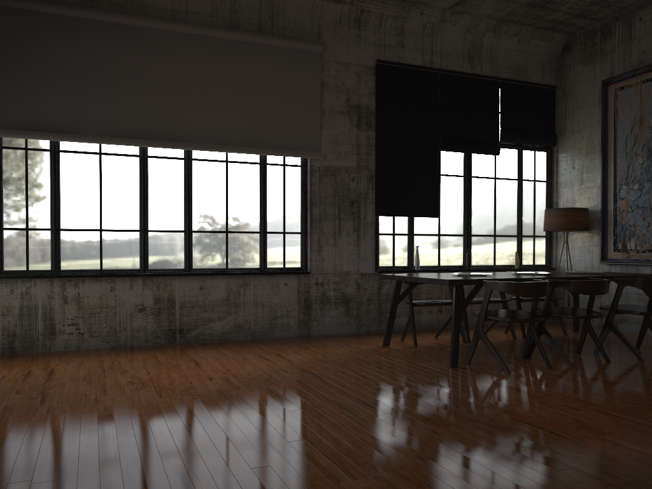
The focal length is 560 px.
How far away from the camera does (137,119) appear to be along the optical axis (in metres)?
7.69

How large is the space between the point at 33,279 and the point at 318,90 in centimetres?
486

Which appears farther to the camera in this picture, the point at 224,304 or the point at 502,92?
the point at 502,92

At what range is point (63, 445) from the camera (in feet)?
12.6

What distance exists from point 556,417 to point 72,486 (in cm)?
351

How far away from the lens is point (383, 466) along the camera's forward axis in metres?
3.46

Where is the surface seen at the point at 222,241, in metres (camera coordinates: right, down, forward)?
(-1.52, -0.31, 8.30)

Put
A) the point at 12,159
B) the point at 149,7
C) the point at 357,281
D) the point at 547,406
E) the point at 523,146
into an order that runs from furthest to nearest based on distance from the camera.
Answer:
the point at 523,146
the point at 357,281
the point at 149,7
the point at 12,159
the point at 547,406

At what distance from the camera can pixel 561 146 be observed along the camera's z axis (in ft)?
34.5

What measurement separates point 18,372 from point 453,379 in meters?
4.65

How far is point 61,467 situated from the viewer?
3445 mm

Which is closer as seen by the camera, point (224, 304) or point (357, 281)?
point (224, 304)

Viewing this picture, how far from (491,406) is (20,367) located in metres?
5.10

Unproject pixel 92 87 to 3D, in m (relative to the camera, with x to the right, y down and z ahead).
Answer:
(-3.09, -2.31, 7.46)

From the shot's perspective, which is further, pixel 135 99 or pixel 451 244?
pixel 451 244

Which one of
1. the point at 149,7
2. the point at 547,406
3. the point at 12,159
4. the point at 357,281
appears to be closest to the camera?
the point at 547,406

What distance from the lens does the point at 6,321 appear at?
7.15m

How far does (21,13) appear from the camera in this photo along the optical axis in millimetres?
7121

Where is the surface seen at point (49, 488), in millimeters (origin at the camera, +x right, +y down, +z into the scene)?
(-1539, 1254, 3140)

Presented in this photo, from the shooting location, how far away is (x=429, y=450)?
3.74 meters

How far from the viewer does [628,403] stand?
192 inches

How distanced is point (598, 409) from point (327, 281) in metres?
4.80

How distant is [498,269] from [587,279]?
2912 millimetres
